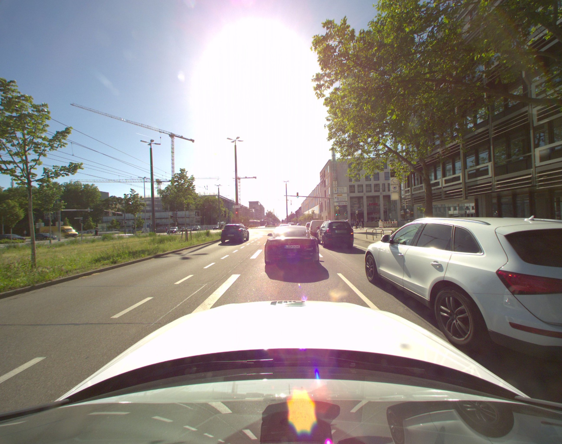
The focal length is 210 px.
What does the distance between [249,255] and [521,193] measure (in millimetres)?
23165

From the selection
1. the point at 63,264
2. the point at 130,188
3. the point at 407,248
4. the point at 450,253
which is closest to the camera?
the point at 450,253

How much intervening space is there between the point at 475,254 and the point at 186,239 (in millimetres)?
17746

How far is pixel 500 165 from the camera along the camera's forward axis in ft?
53.3

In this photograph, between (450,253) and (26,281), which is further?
(26,281)

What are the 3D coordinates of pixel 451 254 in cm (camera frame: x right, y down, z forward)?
(223, 44, 282)

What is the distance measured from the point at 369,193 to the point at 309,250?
6474cm

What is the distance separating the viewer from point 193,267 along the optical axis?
24.4 feet

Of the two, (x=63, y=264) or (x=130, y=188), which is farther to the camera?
(x=130, y=188)

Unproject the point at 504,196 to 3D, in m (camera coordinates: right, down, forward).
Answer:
(20.01, -2.19, 19.18)

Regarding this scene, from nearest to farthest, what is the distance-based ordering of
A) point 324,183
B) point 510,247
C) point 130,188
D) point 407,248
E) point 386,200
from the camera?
point 510,247 < point 407,248 < point 130,188 < point 386,200 < point 324,183

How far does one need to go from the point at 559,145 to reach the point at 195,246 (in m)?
22.7

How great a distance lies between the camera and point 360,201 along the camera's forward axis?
69218 millimetres

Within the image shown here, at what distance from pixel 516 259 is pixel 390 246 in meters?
2.29

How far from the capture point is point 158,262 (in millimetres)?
8635

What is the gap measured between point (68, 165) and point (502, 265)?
38.5ft

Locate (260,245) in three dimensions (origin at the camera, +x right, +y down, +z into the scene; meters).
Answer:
(-1.77, 1.72, 15.09)

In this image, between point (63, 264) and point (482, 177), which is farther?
point (482, 177)

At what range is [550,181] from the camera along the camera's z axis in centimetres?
1247

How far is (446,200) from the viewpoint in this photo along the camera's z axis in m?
22.7

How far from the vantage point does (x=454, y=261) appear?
8.83 ft

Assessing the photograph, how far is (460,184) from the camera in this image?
20065 millimetres

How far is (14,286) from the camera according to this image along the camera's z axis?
16.4 ft
